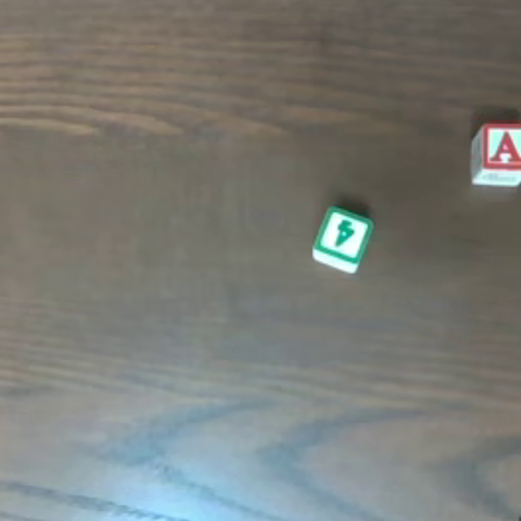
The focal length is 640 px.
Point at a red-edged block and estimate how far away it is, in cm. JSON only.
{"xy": [504, 158], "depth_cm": 38.6}
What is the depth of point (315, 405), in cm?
40.6
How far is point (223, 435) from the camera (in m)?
0.411
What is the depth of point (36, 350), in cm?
43.7
